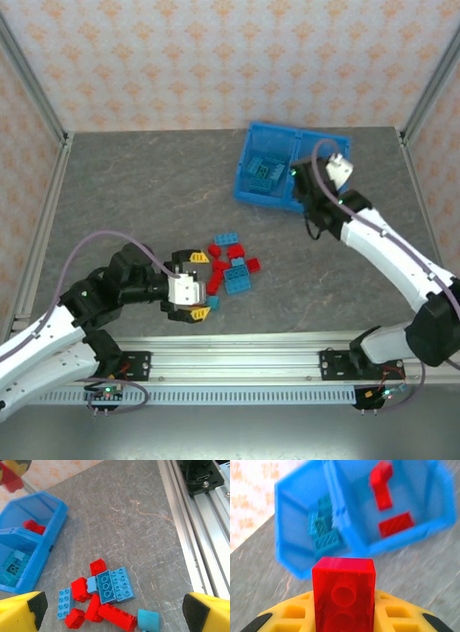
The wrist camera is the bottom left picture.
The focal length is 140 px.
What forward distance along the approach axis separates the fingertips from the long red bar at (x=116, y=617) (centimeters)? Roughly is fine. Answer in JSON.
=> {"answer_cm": 9}
